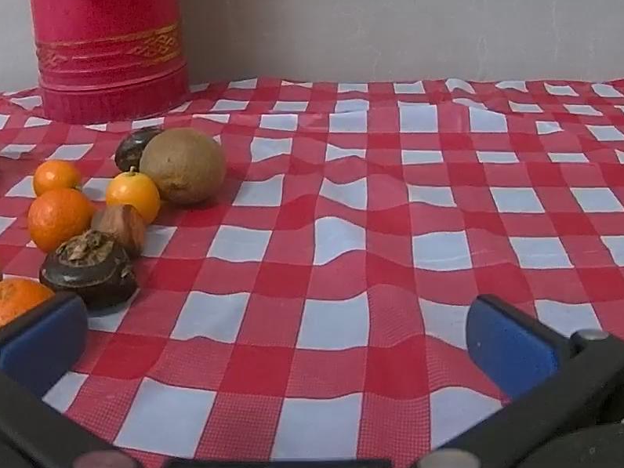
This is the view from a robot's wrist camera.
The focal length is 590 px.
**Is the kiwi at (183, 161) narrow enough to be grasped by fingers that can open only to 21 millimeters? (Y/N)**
N

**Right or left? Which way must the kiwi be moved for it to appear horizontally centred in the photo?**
right

